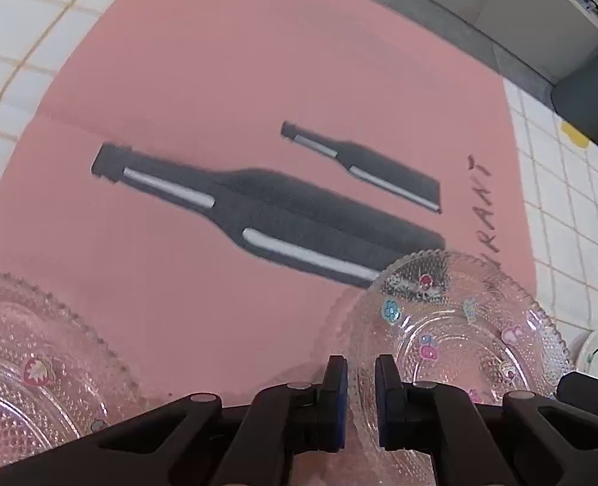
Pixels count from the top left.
Camera-wise, the pink mat at 246,72 or the point at 88,209, which is closer?
Answer:
the point at 88,209
Camera-wise, the point at 39,323 or the point at 8,102, which is closer?
Answer:
the point at 39,323
Camera-wise, the point at 49,293 or the point at 42,97, which is closer?
Answer:
the point at 49,293
Camera-wise, the point at 89,356 or the point at 423,273, which is closer?
Answer:
the point at 89,356
Between the pink mat at 246,72 and the point at 39,323, what's the distance? In mm, please.
Answer:
155 mm
Can you measure the point at 8,102 to the point at 89,356? In mm, please.
Answer:
116 mm
